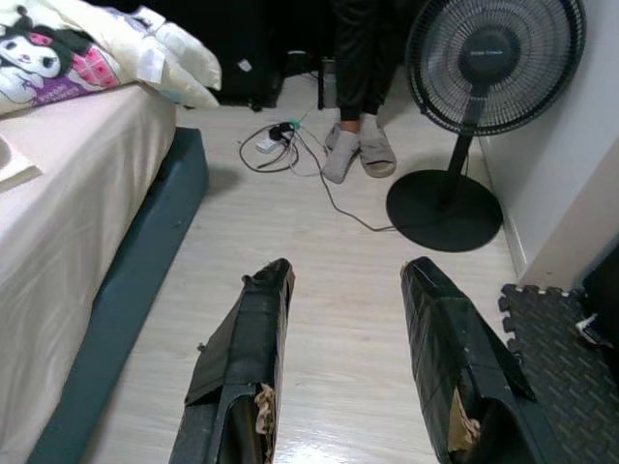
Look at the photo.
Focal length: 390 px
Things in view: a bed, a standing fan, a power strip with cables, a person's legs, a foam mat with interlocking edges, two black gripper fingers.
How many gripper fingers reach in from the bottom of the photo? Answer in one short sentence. There are two gripper fingers.
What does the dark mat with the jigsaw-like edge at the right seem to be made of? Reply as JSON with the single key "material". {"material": "foam"}
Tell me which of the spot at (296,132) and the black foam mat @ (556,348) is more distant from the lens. The spot at (296,132)
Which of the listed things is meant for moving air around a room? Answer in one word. Fan
